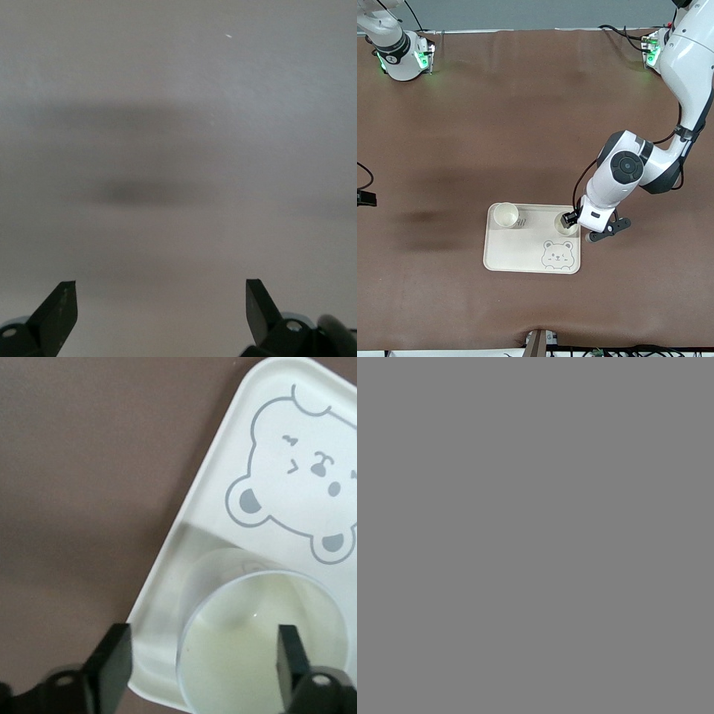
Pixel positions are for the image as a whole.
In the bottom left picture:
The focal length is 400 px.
Along the tool's pointing axis, how far past the tip is the white cup at 261,651?
a. 63 millimetres
b. 256 millimetres
c. 127 millimetres
Answer: a. 63 millimetres
To get my fingers lined up with the white cup at 261,651, which way and how far do I move sideways?
a. right: 29 millimetres
b. left: 29 millimetres
Answer: a. right: 29 millimetres
